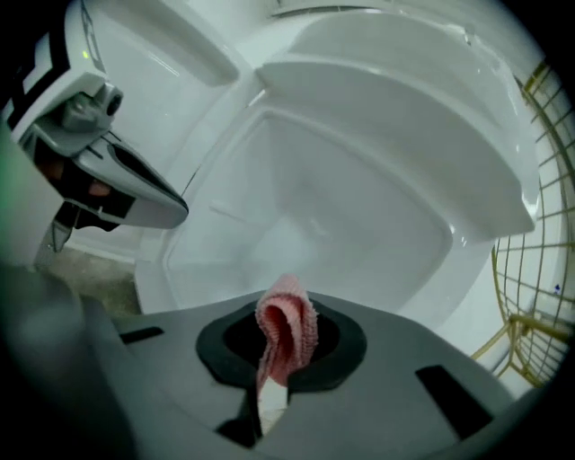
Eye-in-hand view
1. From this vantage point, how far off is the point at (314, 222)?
26.2 cm
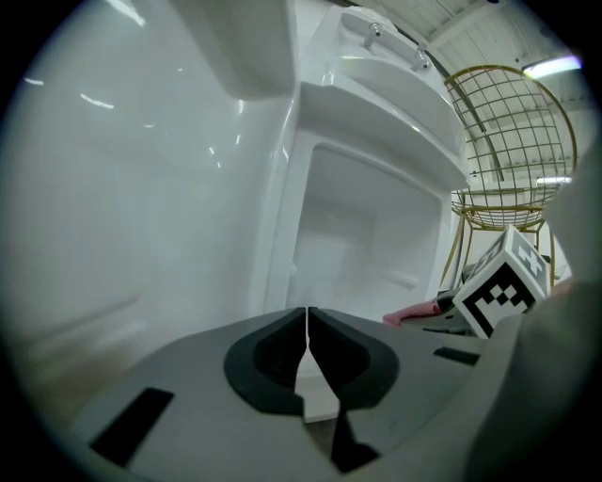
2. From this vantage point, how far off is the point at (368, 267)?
32.4 cm
